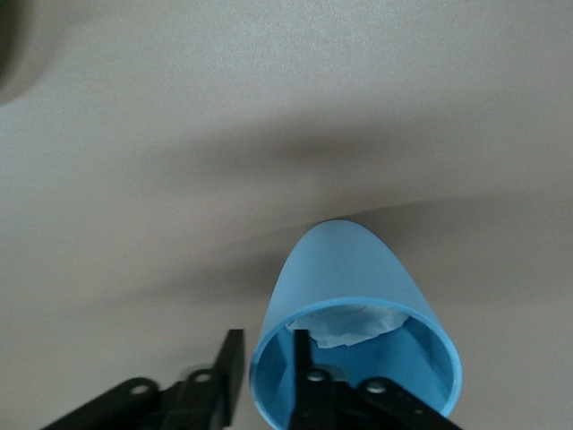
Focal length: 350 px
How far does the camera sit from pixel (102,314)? Approximately 0.252 metres
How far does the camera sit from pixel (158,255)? Approximately 0.231 metres
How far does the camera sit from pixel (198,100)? Approximately 0.194 metres
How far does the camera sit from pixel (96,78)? Approximately 0.192 metres
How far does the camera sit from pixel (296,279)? Approximately 0.147 metres
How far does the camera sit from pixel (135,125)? Approximately 0.201 metres
